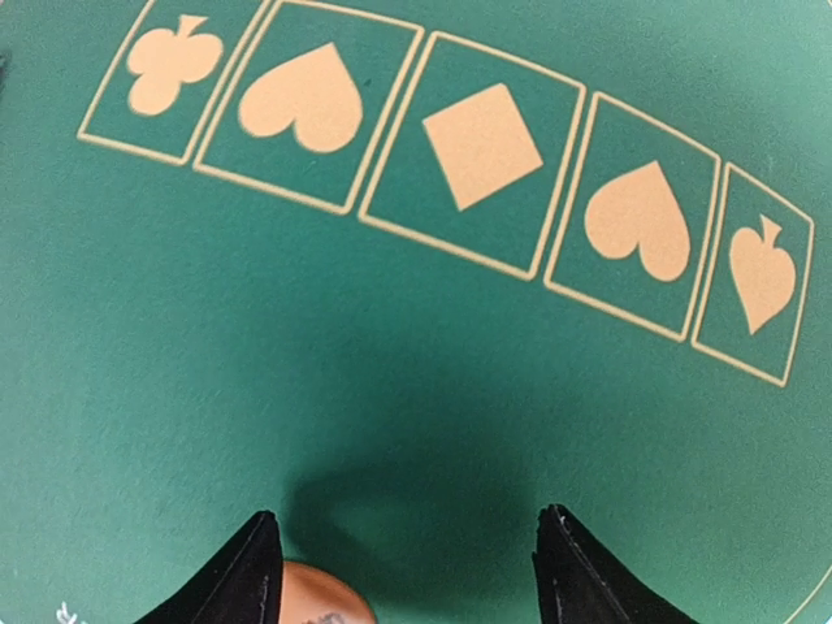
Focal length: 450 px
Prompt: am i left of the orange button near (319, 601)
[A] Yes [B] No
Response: [B]

